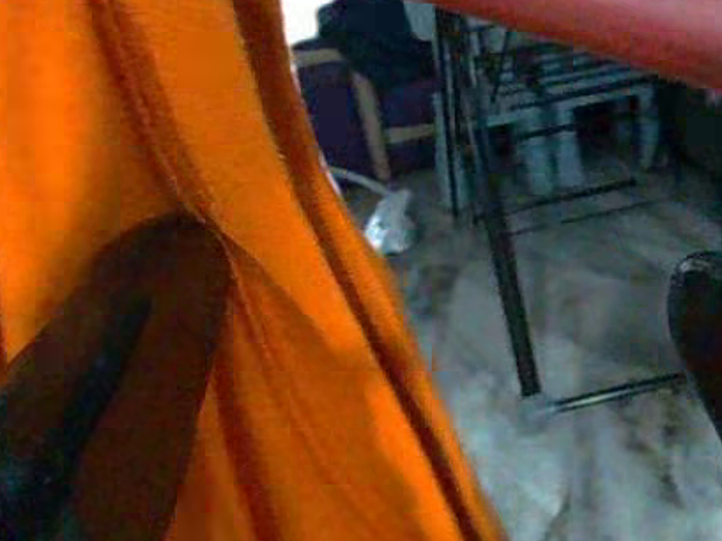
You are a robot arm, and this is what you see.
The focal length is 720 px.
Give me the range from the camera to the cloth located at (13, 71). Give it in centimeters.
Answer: 8.6
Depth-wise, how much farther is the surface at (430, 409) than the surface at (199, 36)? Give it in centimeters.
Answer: 2.6
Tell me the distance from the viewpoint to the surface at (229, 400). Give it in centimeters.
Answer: 11.1
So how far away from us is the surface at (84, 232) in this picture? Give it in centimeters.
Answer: 9.3
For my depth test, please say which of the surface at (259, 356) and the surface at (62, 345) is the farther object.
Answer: surface at (259, 356)
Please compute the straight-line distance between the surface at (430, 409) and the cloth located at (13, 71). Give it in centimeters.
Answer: 7.1
